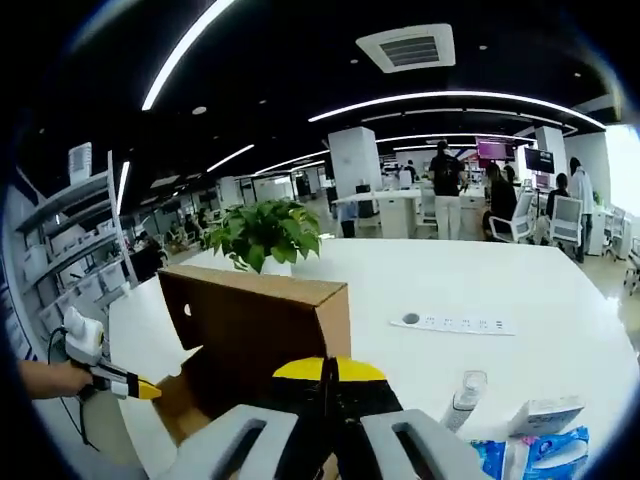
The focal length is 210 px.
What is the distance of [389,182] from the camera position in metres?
4.984

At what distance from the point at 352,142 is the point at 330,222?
218.2cm

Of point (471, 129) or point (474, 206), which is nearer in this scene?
point (474, 206)

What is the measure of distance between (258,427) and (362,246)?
94.9 centimetres

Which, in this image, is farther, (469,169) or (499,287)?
(469,169)

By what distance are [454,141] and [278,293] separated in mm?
6550

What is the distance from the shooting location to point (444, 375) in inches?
10.86

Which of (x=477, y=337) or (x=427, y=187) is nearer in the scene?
(x=477, y=337)

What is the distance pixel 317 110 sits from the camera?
3509 millimetres

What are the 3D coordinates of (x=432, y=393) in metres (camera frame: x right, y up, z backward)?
(0.162, -0.212, -0.251)

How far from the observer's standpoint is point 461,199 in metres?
2.358

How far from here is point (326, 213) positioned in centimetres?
527.6

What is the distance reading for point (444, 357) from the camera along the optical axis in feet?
1.022

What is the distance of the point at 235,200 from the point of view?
18.001ft

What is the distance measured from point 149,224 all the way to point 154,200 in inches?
28.05

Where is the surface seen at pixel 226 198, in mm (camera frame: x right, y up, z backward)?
(-2938, 1712, -5396)

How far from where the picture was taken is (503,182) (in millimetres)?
1727

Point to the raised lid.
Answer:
[255,320]
